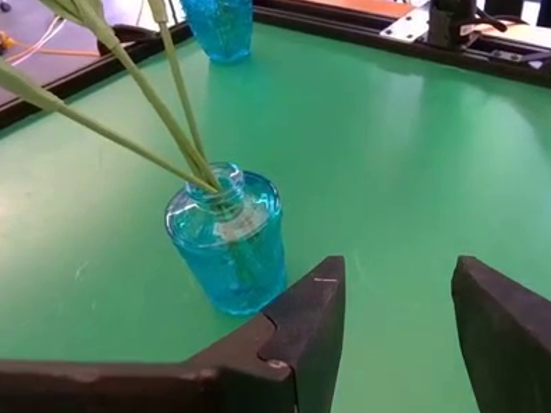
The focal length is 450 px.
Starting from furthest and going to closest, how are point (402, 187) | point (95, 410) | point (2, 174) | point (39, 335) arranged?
point (2, 174)
point (402, 187)
point (39, 335)
point (95, 410)

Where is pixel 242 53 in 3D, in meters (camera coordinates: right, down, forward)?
(-0.043, -0.210, 0.630)

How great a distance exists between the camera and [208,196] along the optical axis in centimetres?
27.2

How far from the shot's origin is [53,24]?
3.085 meters

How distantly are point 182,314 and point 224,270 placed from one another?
0.066 m

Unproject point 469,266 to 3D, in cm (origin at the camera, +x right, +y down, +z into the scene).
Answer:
(4.1, 1.3, 9.1)

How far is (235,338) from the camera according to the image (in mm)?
68

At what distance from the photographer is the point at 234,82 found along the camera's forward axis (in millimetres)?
586

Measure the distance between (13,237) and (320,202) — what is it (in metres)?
0.263

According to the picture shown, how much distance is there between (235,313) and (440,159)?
0.238m

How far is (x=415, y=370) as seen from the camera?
0.875 feet

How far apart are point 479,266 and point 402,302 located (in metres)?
0.225

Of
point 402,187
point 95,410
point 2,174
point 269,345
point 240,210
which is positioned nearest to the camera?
point 95,410

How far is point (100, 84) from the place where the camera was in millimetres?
626

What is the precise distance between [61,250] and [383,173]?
0.281 metres

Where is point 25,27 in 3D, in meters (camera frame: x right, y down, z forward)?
(-1.513, -1.105, 3.004)

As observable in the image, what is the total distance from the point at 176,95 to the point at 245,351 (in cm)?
55.1

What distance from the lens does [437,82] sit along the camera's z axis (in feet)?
1.718

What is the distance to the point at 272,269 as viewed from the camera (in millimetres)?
304

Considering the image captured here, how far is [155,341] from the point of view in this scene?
316 mm

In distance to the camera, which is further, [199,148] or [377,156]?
[377,156]

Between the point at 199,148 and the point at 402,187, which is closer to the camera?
the point at 199,148

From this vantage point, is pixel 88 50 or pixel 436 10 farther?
pixel 88 50
